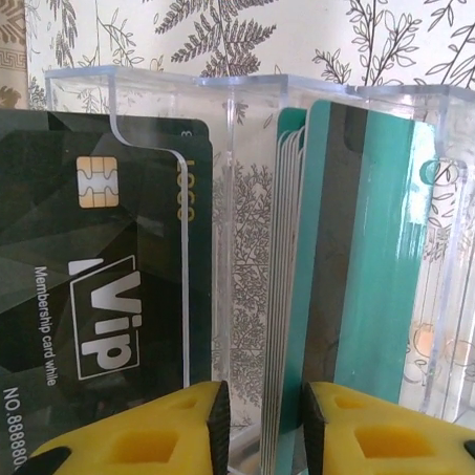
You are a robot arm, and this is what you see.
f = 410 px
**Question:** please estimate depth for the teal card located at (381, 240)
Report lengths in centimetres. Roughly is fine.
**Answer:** About 10 centimetres

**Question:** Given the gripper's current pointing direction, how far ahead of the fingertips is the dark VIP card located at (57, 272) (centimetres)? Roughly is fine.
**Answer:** About 1 centimetre

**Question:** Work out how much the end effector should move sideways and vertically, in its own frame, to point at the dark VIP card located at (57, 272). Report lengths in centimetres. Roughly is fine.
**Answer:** 5 centimetres left and 3 centimetres up

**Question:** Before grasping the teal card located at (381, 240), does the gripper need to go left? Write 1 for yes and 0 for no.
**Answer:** 0

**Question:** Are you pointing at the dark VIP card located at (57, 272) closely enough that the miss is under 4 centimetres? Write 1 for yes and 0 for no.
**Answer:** 0

